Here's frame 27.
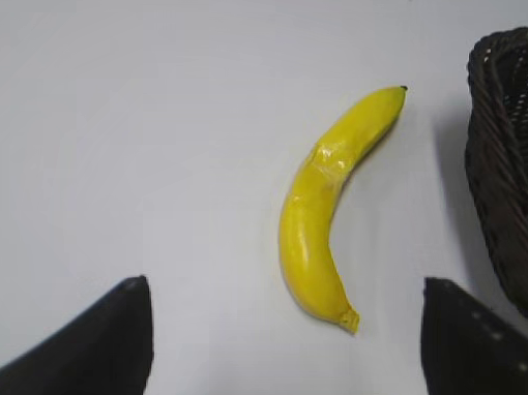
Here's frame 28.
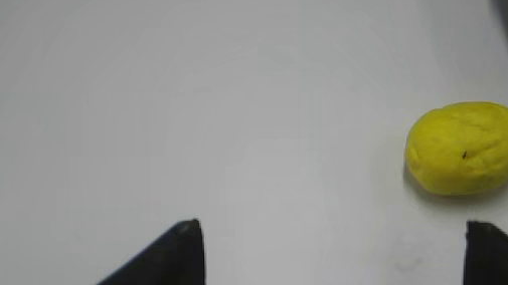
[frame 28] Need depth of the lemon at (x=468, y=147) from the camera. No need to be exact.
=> Looks like 31 cm.
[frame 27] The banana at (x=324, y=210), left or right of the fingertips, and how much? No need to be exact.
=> Approximately 3 cm to the right.
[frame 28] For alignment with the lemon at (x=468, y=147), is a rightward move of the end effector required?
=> yes
